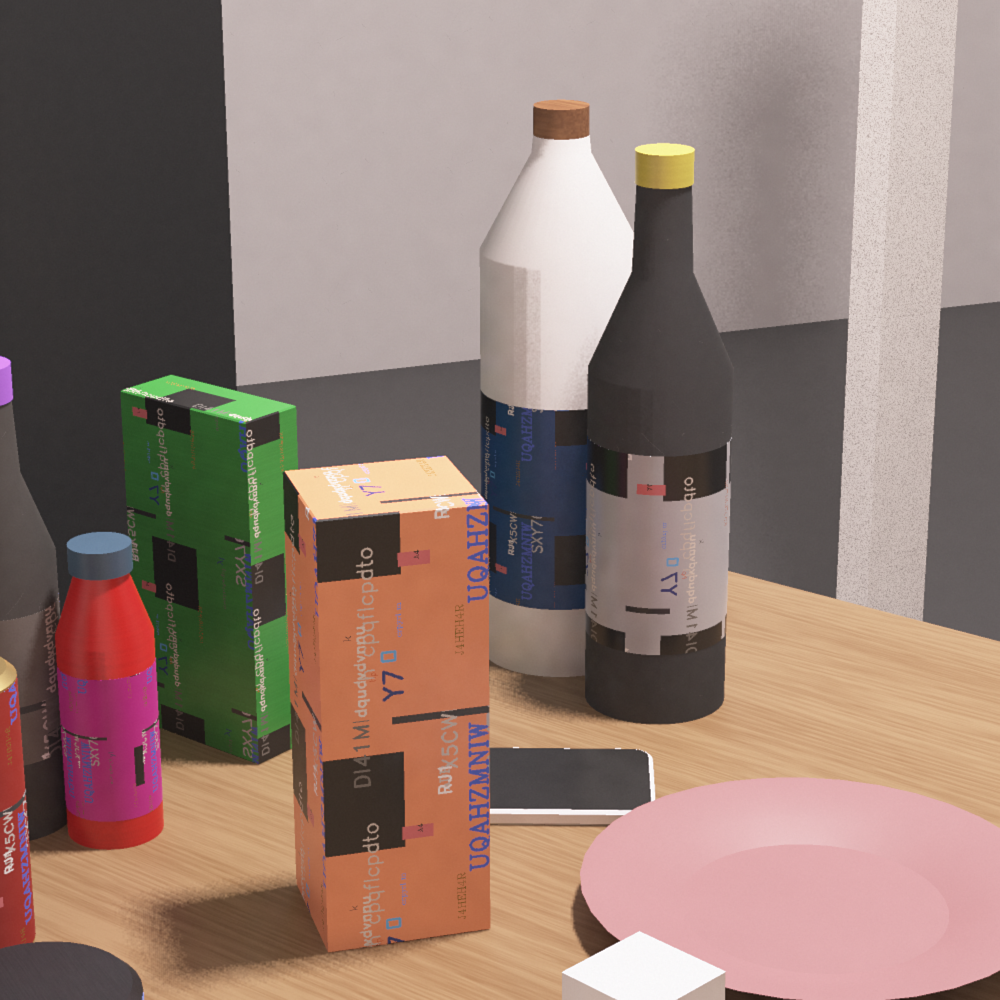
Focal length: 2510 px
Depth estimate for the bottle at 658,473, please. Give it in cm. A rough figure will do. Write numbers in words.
one hundred twenty-eight centimetres
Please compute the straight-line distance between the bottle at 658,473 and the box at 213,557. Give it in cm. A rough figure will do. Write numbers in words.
twenty-three centimetres
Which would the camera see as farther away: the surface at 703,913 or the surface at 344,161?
the surface at 344,161
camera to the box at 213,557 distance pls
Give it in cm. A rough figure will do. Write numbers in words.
one hundred twenty-seven centimetres
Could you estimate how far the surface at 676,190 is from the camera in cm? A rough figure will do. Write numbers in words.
one hundred twenty-six centimetres
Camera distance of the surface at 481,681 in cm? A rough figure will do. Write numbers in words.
one hundred eight centimetres
